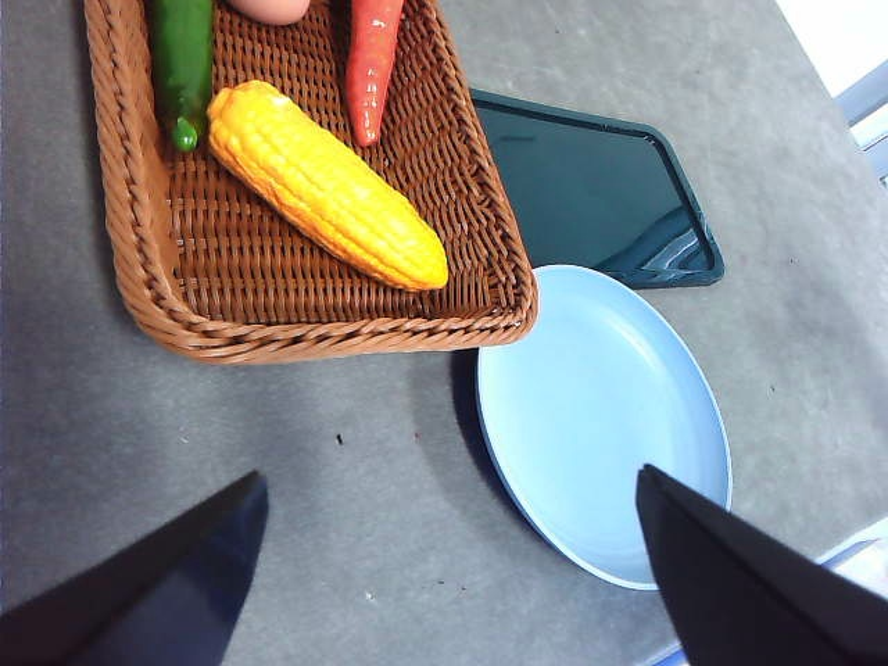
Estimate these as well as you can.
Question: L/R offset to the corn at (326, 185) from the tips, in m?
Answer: left: 0.062 meters

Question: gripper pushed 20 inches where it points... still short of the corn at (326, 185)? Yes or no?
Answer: no

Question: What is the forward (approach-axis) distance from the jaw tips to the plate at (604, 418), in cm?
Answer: around 26.2 centimeters

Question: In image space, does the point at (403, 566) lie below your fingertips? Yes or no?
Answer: yes

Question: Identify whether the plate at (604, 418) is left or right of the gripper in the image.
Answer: right

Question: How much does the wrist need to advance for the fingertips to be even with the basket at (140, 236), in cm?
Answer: around 12.5 centimeters

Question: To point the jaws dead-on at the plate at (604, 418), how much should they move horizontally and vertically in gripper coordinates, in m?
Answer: right: 0.097 meters / down: 0.125 meters

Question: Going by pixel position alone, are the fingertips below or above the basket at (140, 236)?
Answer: below

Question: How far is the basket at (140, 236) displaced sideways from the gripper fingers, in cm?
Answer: left: 11.6 centimeters

